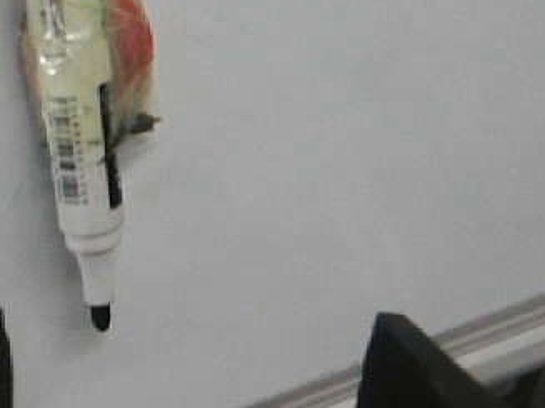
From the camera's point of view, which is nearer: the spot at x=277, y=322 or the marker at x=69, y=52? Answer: the marker at x=69, y=52
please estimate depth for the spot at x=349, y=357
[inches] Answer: 9.7 in
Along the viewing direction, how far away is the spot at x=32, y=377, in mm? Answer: 217 mm
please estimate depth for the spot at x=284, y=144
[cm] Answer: 22.1 cm
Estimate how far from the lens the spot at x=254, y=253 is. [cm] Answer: 22.7 cm
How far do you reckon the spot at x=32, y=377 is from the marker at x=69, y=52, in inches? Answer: 3.6 in
